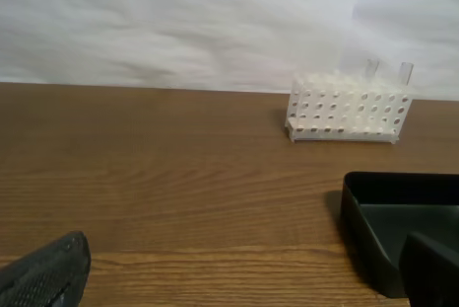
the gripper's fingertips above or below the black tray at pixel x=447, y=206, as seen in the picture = below
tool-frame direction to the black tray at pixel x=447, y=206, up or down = down
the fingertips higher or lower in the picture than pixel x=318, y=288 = higher
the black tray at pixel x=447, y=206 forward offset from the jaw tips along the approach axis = 25.2cm
